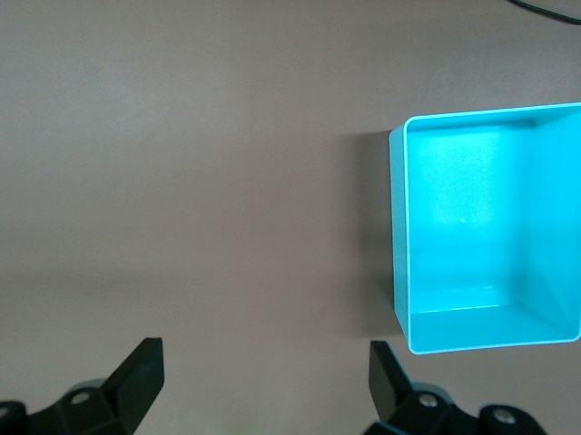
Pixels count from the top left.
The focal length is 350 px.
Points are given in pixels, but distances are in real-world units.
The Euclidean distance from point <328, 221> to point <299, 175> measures 8.6 centimetres.
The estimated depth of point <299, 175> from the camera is 54.1 centimetres.
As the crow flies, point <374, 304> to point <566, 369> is 35.8 centimetres.
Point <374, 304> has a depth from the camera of 57.9 centimetres.
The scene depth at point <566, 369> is 60.2 centimetres.
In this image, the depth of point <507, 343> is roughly 46.5 centimetres.
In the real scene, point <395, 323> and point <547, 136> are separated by 36.7 centimetres, point to point.
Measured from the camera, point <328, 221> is 55.4 centimetres away.
